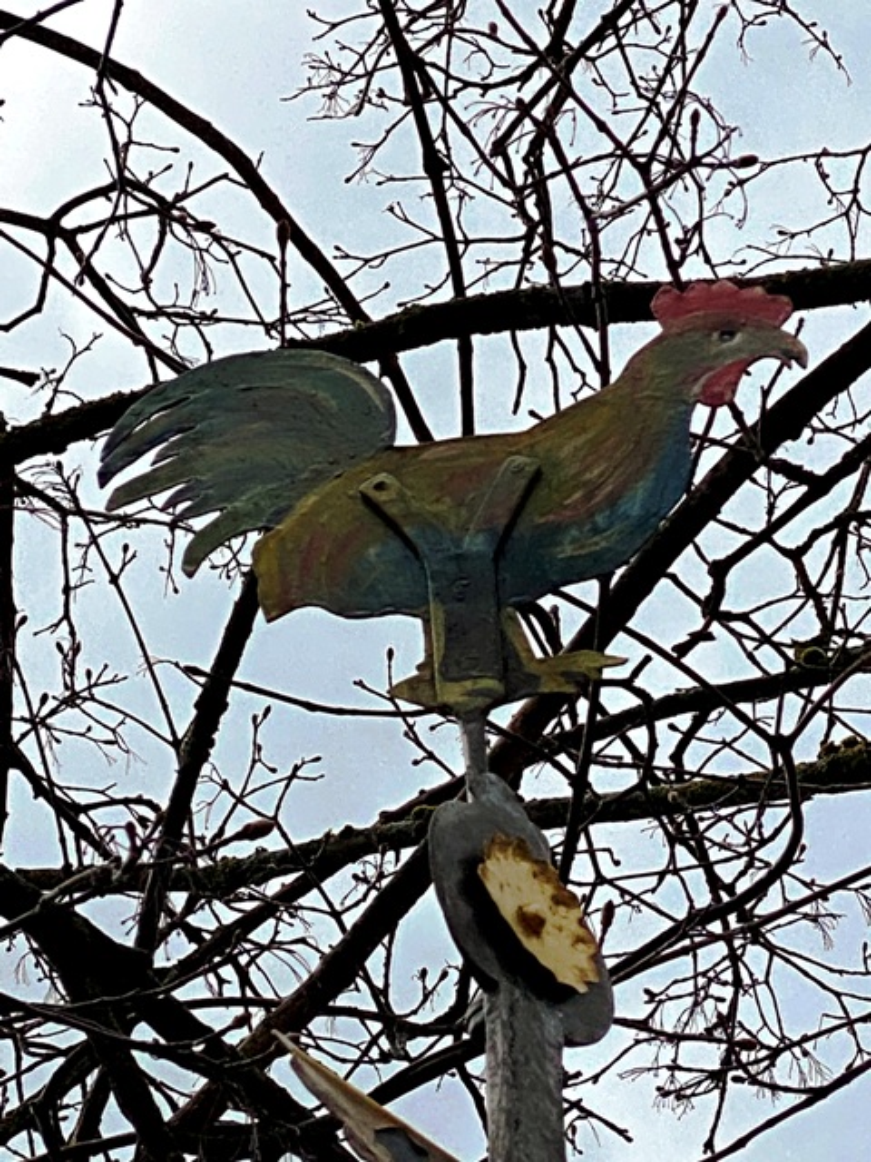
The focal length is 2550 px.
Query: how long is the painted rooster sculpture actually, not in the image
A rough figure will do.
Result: roughly 0.6 meters
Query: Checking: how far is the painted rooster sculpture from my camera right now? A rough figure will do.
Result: roughly 2.1 meters
